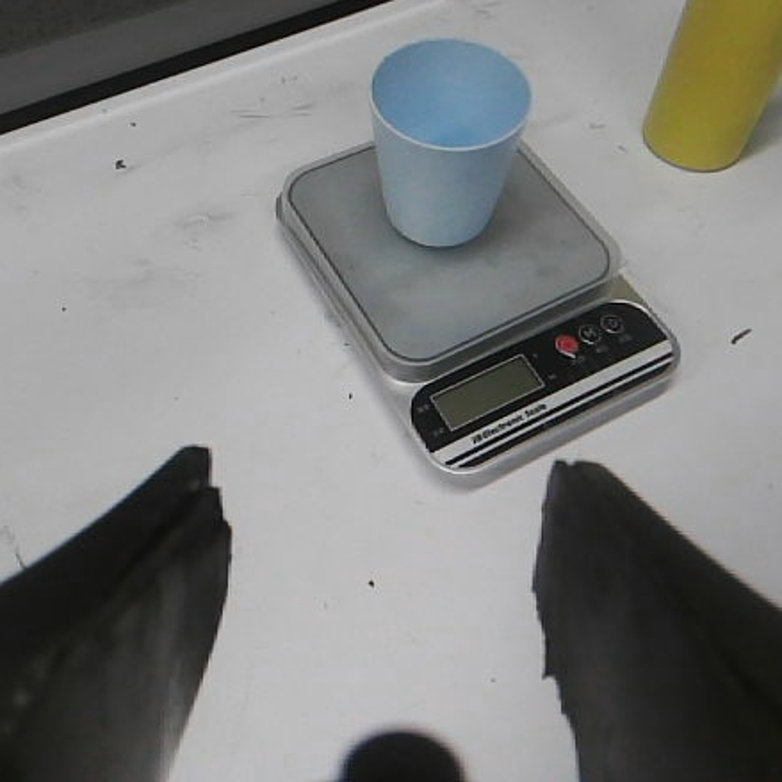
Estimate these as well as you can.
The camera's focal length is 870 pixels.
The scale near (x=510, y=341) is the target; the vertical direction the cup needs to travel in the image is down.
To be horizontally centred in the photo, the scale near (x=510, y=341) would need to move left.
